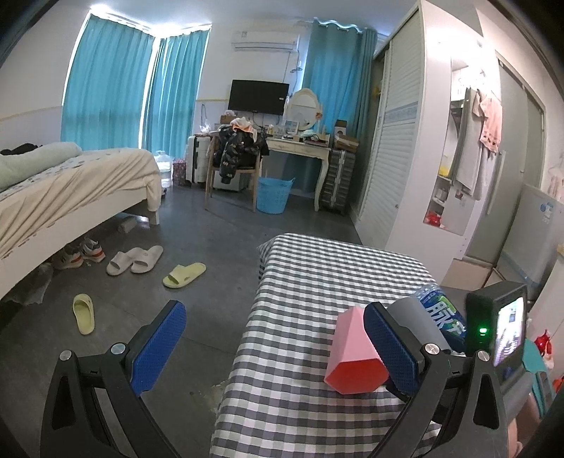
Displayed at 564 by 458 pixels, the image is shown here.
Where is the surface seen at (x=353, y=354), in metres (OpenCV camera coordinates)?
(0.075, 0.107, 0.176)

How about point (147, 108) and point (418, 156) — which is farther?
point (147, 108)

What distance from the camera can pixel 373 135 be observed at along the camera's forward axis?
2066 mm

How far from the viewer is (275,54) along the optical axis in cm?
204.2

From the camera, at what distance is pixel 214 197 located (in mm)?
2298

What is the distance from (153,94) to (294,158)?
2.610 m

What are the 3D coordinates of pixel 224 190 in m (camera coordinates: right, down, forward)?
(-0.618, -0.622, 2.569)

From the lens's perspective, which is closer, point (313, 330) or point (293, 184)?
point (313, 330)

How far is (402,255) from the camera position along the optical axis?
0.503m

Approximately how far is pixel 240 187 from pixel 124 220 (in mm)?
1442

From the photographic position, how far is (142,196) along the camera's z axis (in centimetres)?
129.2

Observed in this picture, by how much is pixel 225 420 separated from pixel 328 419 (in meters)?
0.102

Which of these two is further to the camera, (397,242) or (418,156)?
(397,242)

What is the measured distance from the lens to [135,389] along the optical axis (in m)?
0.051

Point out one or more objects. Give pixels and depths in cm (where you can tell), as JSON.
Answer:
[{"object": "bed", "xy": [71, 190]}, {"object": "pink cup", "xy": [353, 356], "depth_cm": 17.3}, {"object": "grey cup", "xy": [416, 317], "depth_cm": 21.0}, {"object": "white wardrobe", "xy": [398, 148], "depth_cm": 122.3}]

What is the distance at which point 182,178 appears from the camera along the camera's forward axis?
2596 millimetres

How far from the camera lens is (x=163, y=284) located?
3.249 ft

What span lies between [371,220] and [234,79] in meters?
2.397
